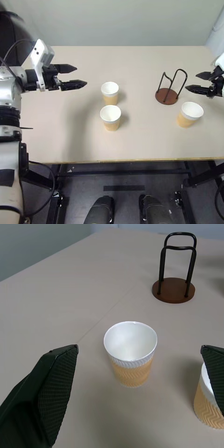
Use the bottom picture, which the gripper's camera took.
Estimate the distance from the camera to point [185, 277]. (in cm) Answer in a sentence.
From the viewpoint of this photo, point [185, 277] is 47.0 cm away.
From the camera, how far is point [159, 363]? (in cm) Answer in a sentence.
In this image, the depth of point [159, 363] is roughly 30.5 cm.
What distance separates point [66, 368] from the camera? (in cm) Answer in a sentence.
Seen from the camera, point [66, 368] lies at a depth of 8.5 cm.
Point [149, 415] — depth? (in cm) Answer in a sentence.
Point [149, 415] has a depth from the camera of 25.2 cm.
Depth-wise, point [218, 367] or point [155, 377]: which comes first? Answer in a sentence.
For point [218, 367] versus point [155, 377], closer to the camera is point [218, 367].
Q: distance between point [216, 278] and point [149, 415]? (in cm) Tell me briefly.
Straight-line distance, point [216, 278] to point [149, 415]: 38.4 cm.
